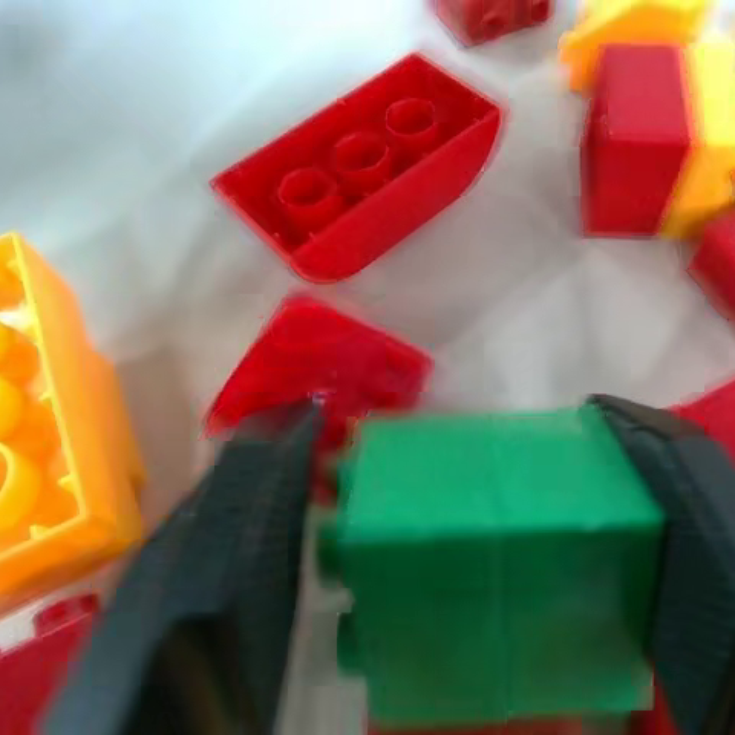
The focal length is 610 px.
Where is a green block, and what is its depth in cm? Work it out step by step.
Pixel: (490, 544)
Edges: (339, 576), (657, 559)
Size in the image = √((657 − 339)² + (576 − 559)²) = 318 px
Real size ≈ 3.9 cm
Depth = focal length × real size ÷ size in the image = 610 × 3.9 ÷ 318 = 7.5 cm
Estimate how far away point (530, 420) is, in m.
0.094
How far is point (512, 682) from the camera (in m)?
0.079
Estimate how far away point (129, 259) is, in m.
0.139
